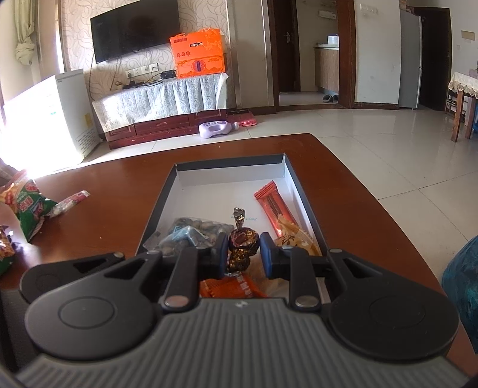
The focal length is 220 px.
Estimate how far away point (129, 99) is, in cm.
160.7
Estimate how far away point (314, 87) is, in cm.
321.2
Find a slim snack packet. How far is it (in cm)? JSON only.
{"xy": [269, 198], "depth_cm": 26.4}
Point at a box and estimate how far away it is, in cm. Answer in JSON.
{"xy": [198, 53], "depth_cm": 149.1}
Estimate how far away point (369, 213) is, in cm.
25.7
